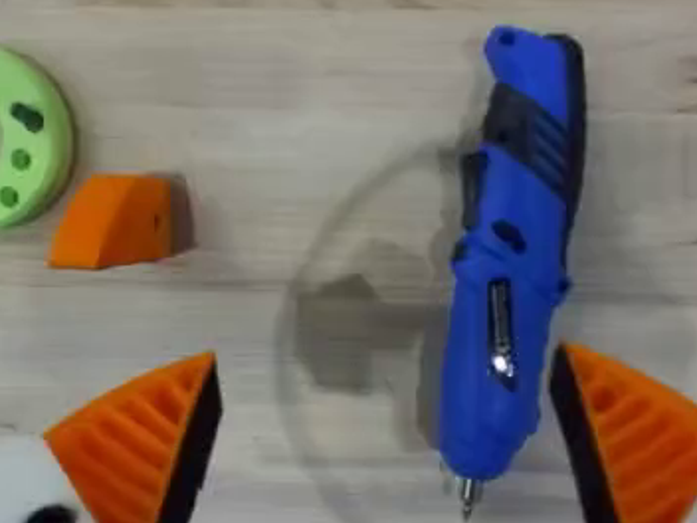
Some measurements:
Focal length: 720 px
Measure the width of the blue screwdriver near (x=525, y=165) from the image. [inches] Digits only.
Answer: 2.1
how big is the blue screwdriver near (x=525, y=165) lengthwise
[inches] Digits only.
Answer: 7.8
What depth does the camera see the blue screwdriver near (x=525, y=165) at, in inches? Digits only.
Answer: 12.4
